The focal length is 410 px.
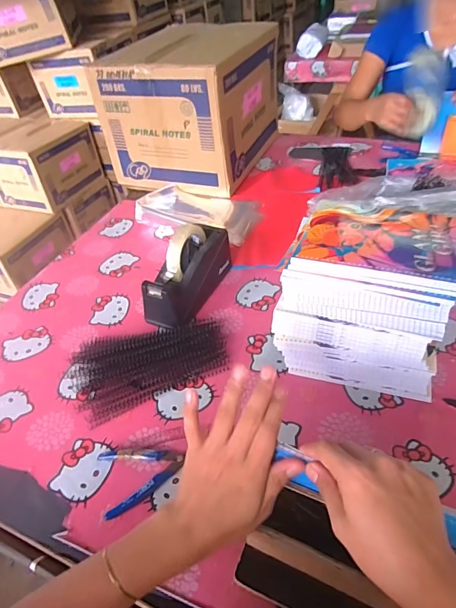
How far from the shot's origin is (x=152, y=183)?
118.0 centimetres

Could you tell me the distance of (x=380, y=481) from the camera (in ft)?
0.990

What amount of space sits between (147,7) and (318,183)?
2.009m

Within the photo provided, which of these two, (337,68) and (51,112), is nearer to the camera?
(337,68)

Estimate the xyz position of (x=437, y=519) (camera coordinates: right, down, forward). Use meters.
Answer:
(0.152, 0.157, 0.296)

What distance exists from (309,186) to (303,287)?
58.4 centimetres

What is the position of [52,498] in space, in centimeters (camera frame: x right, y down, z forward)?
(-22.2, 24.6, 51.6)

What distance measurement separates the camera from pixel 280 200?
1.001 m

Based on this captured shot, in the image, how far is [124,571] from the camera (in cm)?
35.1

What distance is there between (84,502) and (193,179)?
808 mm

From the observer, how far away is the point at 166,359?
64.8 cm

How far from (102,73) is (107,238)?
0.389 metres

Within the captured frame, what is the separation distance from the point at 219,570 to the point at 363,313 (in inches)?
13.37

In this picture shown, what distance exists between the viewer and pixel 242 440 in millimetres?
368

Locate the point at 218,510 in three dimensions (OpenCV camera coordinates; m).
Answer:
(-0.008, 0.182, 0.361)

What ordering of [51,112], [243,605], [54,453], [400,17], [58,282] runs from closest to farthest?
[243,605], [54,453], [58,282], [400,17], [51,112]

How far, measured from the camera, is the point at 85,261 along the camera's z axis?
2.990 ft

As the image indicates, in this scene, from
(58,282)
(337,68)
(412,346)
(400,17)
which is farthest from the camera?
(337,68)

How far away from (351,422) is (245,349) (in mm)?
198

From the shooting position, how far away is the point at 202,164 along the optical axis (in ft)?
3.282

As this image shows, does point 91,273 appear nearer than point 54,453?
No

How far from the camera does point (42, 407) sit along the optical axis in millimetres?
624

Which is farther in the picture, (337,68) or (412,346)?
(337,68)
